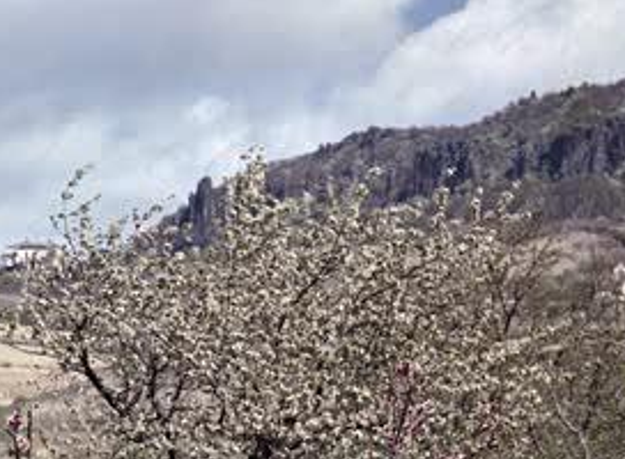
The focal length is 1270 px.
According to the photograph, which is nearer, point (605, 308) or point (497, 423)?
point (497, 423)

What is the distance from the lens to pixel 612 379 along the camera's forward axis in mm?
31705

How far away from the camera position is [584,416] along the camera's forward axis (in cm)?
3126

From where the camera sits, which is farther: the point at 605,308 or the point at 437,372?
the point at 605,308

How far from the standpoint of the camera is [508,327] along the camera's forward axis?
34.4 meters

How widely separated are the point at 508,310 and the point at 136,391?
1026cm

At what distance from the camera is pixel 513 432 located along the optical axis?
3114cm

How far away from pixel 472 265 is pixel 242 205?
6.07m

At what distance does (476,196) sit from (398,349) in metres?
6.43

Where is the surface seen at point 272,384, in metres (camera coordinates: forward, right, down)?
(28.13, -0.89, 3.45)

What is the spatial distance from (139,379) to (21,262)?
4707 millimetres

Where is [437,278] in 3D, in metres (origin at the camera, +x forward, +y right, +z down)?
(32.55, 3.12, 1.26)

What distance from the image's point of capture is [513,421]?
30.1m

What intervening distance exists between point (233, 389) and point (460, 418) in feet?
20.3

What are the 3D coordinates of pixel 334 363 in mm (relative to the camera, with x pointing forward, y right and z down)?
(29234, 489, 3094)

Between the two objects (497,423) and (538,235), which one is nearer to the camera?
(497,423)

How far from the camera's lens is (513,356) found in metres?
34.0

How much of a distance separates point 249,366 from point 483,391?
19.9ft

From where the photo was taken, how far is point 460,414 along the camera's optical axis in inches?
1181

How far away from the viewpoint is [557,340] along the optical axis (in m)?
36.0

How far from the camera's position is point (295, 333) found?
2931cm
